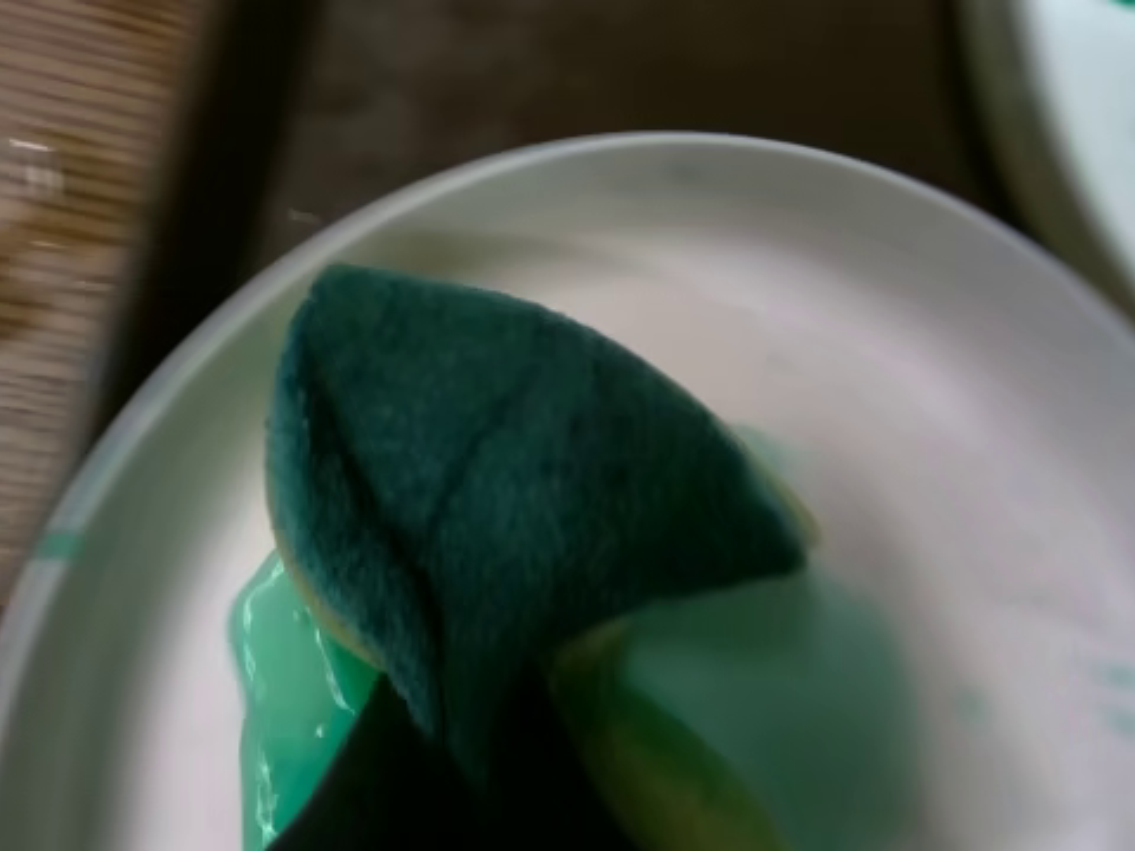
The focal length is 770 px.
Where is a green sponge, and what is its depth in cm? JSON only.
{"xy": [519, 492], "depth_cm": 9.4}
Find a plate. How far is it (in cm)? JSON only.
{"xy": [880, 332], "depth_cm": 12.3}
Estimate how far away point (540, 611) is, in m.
0.091
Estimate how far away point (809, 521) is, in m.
0.122
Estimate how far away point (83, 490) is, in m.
0.105
